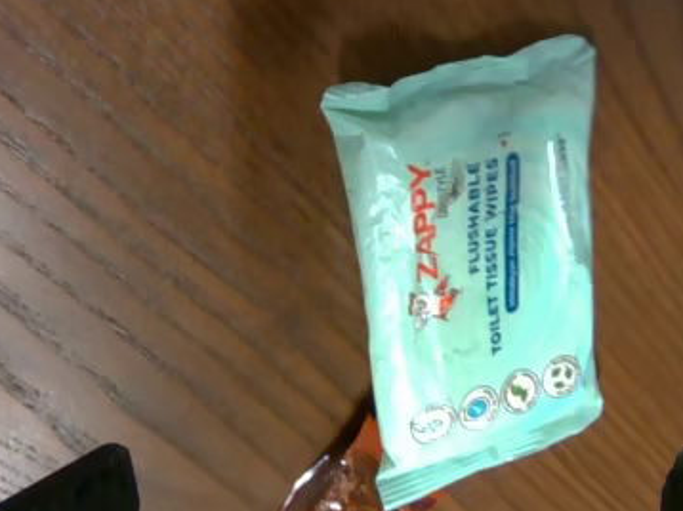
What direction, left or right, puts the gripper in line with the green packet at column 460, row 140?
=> Right.
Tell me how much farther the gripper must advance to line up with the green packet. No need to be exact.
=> Around 3 inches.
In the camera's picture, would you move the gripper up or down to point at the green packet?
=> Up.
